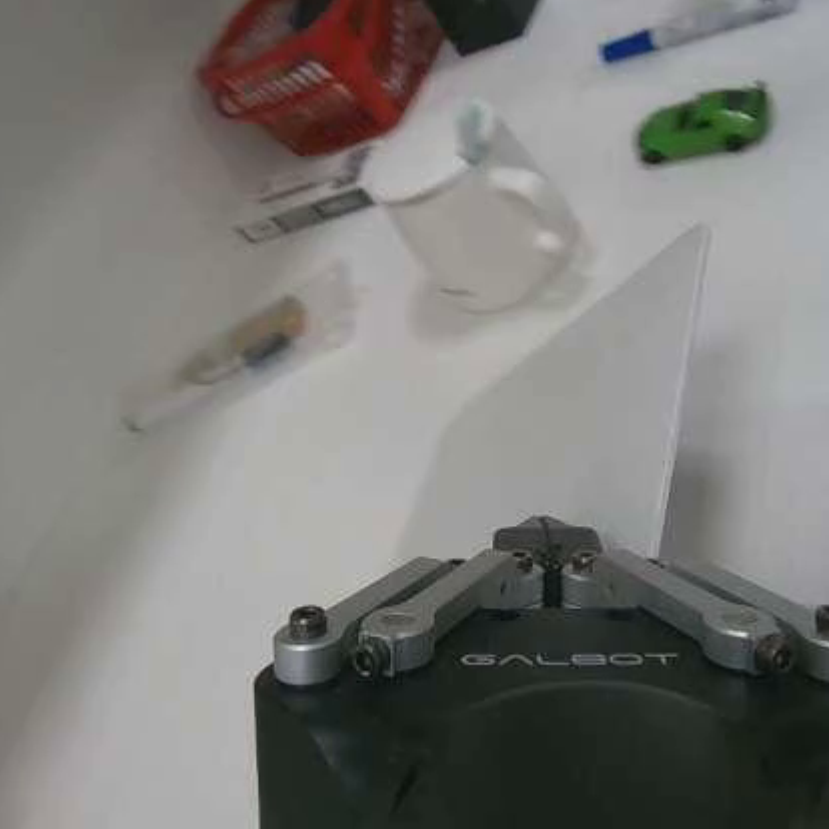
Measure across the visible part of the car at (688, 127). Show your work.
Physical size ≈ 8.7 cm
Opposite edges: (638, 136), (770, 114)
Size in pixels = sqrt((770 - 638)^2 + (136 - 114)^2) = 134 px
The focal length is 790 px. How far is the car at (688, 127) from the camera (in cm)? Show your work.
Depth = focal length * physical size / size in pixels = 790 * 8.7 / 134 = 51.3 cm
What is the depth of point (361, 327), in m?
0.605
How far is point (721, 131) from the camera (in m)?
0.495
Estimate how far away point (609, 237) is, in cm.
50.9
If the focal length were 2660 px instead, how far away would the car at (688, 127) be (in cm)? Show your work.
Depth = focal length * physical size / size in pixels = 2660 * 8.7 / 134 = 172.7 cm
